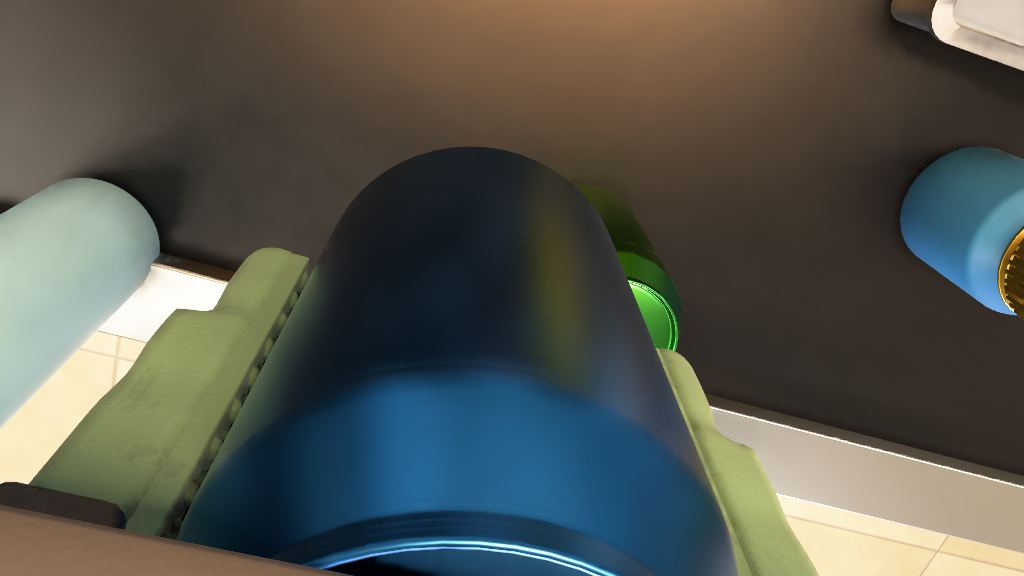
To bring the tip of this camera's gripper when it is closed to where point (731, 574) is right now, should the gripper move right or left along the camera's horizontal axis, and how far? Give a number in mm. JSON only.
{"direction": "right", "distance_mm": 33}

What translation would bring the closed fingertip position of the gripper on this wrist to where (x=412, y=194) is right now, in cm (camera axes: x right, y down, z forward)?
(-0.9, -2.7, -1.9)

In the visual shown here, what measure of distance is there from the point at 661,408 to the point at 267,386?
0.046m

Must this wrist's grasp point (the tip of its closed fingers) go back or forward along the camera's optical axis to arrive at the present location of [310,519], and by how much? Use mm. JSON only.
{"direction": "back", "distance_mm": 84}

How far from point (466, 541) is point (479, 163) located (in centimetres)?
9.4

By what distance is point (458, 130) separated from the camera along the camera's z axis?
15.37 inches

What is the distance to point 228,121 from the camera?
0.384 m

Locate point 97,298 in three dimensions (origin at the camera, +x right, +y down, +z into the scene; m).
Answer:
(-0.184, 0.005, 0.339)

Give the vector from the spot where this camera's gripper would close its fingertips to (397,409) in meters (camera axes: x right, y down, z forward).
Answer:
(-0.002, 0.001, -0.079)

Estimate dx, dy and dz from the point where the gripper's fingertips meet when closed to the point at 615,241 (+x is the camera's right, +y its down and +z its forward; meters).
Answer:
(0.052, -0.031, 0.166)

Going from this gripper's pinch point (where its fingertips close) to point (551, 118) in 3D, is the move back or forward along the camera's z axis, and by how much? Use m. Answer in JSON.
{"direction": "forward", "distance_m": 0.237}

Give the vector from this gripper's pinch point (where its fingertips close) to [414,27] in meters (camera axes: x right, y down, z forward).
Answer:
(-0.038, -0.137, 0.217)

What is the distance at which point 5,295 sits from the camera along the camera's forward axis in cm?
28.7

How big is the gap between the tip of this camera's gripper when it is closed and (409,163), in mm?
38

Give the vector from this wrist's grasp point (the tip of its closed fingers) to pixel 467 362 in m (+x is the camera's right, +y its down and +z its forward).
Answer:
(0.004, -0.003, -0.074)

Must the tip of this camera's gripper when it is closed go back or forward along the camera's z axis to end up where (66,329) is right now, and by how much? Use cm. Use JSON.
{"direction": "forward", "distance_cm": 16.2}

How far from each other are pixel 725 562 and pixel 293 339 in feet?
0.192

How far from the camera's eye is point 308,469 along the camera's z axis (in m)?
0.072

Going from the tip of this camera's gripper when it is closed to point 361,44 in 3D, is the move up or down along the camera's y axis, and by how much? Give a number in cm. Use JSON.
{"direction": "up", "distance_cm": 13.0}

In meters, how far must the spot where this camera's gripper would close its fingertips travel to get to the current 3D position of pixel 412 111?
0.257
